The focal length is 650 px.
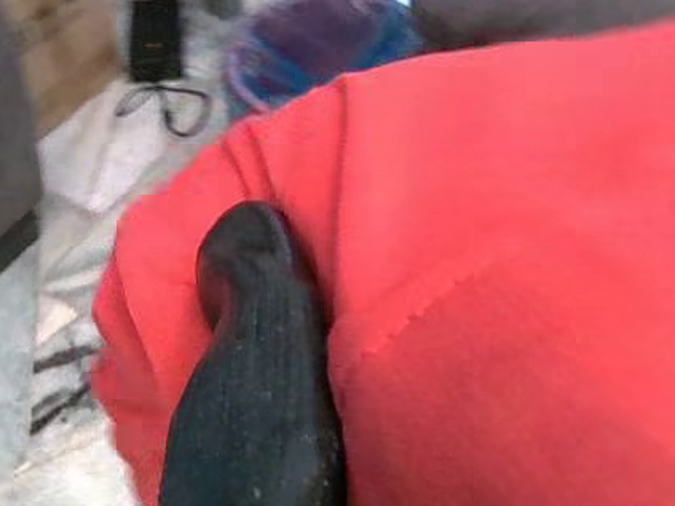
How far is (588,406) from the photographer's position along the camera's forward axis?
71 millimetres

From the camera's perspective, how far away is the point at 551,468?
0.069 m

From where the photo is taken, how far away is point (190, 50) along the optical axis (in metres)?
1.132

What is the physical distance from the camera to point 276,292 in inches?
2.83

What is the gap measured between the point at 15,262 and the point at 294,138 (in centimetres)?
87.3

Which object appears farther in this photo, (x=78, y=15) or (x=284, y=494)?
(x=78, y=15)

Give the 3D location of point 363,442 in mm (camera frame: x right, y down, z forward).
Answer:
(2, 18, 63)

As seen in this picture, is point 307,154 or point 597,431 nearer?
point 597,431

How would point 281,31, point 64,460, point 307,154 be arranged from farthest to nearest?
point 281,31 → point 64,460 → point 307,154

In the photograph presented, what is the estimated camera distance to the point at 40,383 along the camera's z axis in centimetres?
77.6

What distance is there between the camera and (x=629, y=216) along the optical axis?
0.072 meters

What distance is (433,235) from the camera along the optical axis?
0.243 feet

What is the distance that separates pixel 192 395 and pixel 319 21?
32.65 inches

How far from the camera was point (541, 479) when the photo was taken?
0.225 ft

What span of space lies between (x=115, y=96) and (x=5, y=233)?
350 mm

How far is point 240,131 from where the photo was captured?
12.1 centimetres

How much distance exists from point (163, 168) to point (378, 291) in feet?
3.135

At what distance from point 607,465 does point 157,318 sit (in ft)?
0.229

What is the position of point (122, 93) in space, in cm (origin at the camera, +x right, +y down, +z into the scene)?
(-36.5, -27.1, 106.4)

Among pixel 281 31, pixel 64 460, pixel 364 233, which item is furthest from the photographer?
pixel 281 31

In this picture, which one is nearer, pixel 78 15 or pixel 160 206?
pixel 160 206

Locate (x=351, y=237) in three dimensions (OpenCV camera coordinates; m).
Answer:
(0.002, -0.002, 0.080)

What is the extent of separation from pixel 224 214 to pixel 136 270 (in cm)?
2.2
